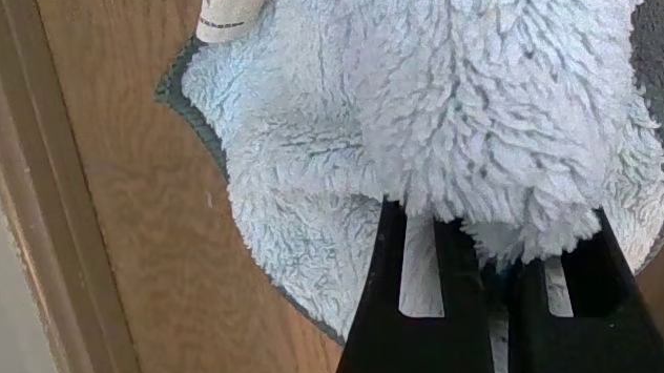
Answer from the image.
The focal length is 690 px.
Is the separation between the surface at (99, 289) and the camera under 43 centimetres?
no
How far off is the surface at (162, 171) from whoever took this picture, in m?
about 0.519 metres
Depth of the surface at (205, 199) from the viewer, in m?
about 0.527 metres
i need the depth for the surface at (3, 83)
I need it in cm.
about 43.5 centimetres
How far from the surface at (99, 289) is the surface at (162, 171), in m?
about 0.104 metres
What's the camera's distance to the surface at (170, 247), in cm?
about 55.0 centimetres
